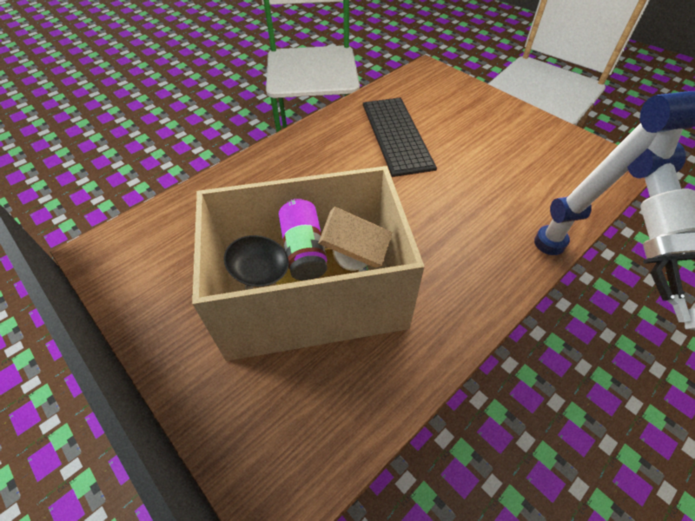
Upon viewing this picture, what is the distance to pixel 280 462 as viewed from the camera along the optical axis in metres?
0.719

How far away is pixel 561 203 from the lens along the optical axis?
2.915 feet

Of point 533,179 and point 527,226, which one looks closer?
point 527,226

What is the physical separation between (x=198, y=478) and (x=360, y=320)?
389mm

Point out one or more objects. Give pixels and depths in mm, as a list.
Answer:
- jar (302, 240): 769 mm
- bowl (255, 260): 778 mm
- keyboard (398, 137): 1235 mm
- box (355, 237): 768 mm

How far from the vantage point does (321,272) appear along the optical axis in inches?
30.99

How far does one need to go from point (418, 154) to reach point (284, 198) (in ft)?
1.646

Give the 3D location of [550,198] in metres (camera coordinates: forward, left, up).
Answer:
(1.102, -0.536, 0.164)

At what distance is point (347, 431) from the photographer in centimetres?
75.0

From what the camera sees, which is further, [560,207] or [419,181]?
[419,181]

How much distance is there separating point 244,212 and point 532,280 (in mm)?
655

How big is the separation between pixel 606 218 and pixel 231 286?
0.941 metres

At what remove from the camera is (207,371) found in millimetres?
820

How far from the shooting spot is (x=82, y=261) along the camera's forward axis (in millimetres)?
985

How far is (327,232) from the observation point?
75.3cm

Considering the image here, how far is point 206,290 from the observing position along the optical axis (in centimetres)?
72.0

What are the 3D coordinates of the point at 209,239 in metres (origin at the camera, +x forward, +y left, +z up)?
(0.813, 0.268, 0.041)

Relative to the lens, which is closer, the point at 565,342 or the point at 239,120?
the point at 565,342
